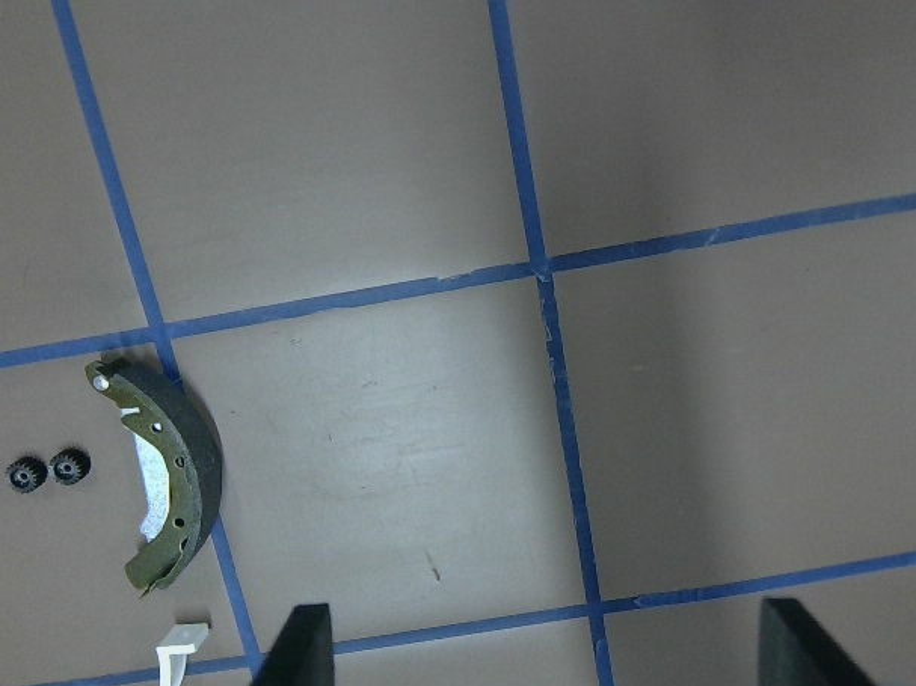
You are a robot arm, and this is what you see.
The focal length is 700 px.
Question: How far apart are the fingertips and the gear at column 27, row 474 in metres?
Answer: around 0.419 m

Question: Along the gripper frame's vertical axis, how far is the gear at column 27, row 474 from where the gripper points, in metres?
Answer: down: 0.045 m

